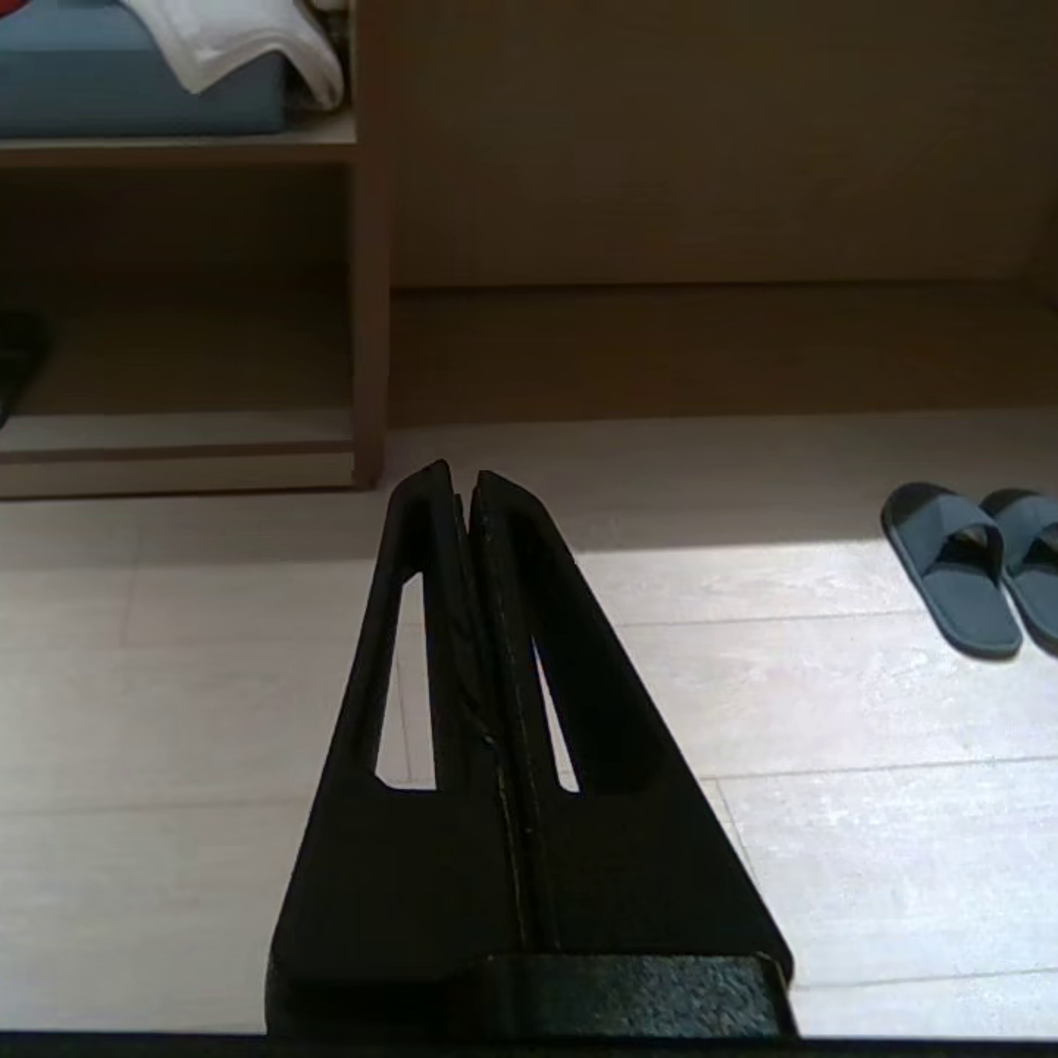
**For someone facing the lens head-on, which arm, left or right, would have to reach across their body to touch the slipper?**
right

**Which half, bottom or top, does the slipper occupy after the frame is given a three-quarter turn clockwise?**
top

